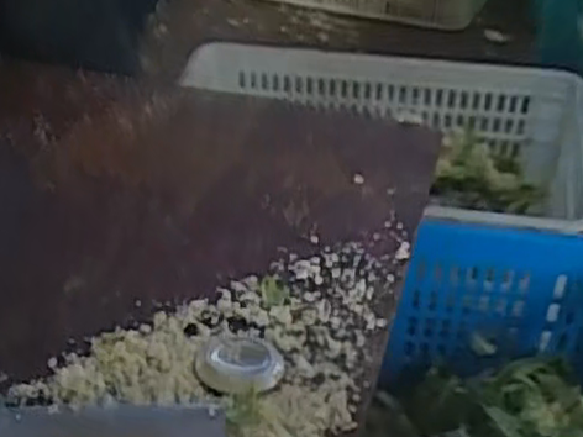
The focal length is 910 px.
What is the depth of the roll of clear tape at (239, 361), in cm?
64.9
